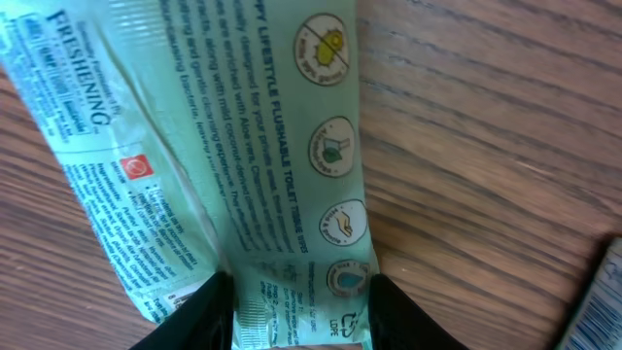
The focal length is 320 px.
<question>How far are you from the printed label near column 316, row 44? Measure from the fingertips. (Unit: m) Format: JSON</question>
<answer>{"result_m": 0.069}</answer>
